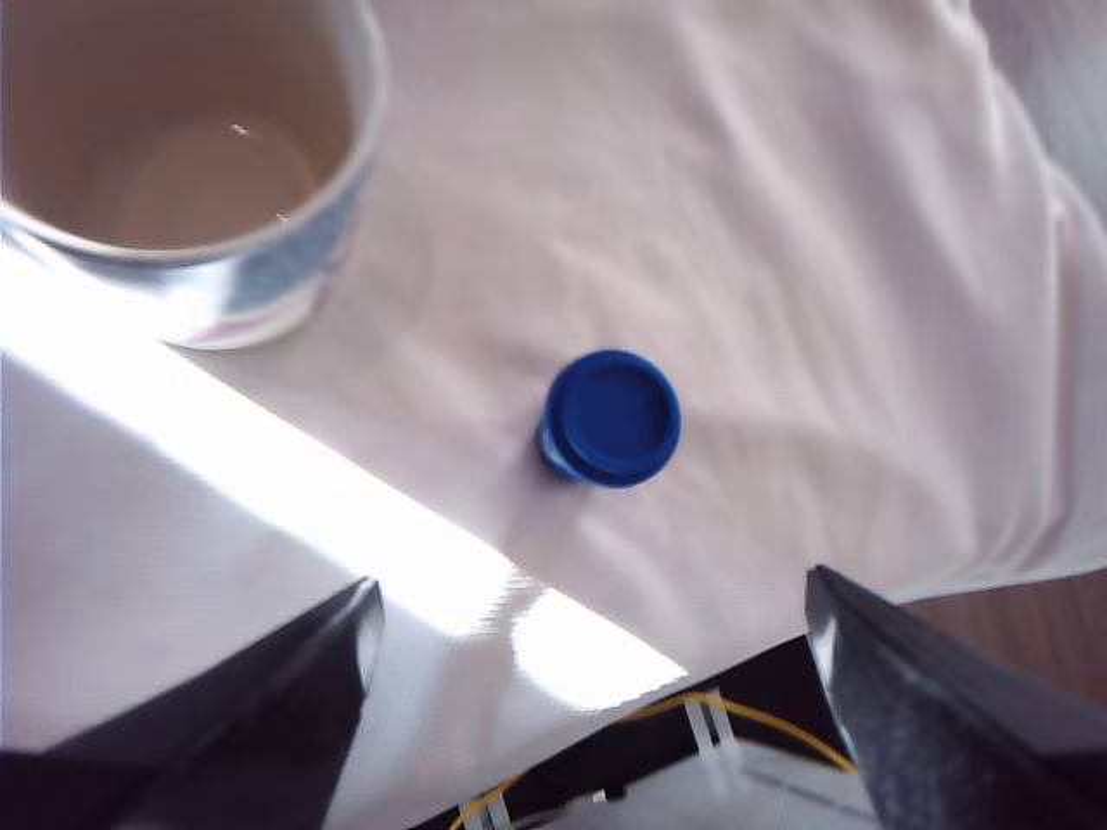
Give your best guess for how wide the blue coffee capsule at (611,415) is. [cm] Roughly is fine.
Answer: My estimate is 3 centimetres.
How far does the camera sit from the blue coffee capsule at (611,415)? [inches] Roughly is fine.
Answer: Maybe 8 inches.
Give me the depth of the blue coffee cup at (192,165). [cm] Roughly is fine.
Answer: It's about 20 centimetres away.
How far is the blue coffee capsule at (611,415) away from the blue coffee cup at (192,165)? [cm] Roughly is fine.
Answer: Straight line: 13 centimetres.
